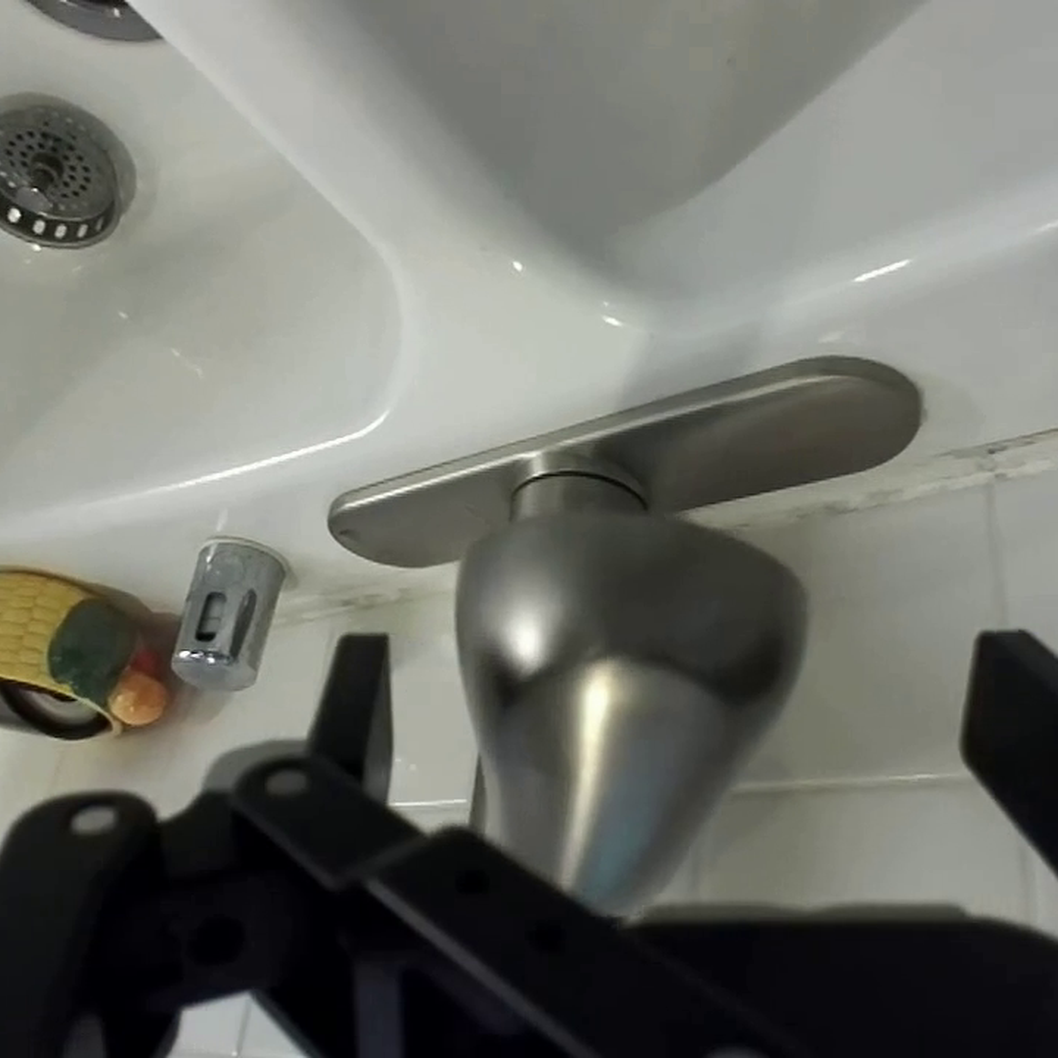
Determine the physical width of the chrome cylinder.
About 4.1 centimeters

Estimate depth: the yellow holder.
About 56.0 centimeters

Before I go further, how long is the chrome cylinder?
About 7.4 centimeters

